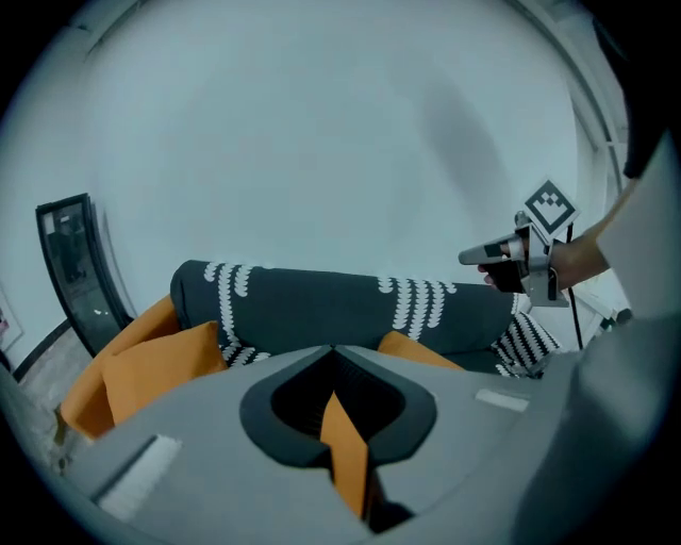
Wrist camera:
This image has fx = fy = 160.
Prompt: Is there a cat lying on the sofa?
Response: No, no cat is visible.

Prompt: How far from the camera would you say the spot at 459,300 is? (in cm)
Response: Somewhere near 52.2 cm.

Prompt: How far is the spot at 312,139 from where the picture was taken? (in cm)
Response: The camera is 37.8 cm from the spot at 312,139.

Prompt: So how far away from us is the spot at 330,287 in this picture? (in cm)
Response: It's 49.8 cm away.

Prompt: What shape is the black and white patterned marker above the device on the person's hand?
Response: The marker is a square, tilted so it looks like a diamond.

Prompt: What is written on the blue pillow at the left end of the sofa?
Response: That pillow is orange, not blue, and no writing is visible on it.

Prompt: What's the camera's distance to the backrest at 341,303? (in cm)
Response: 49.8 cm, roughly.

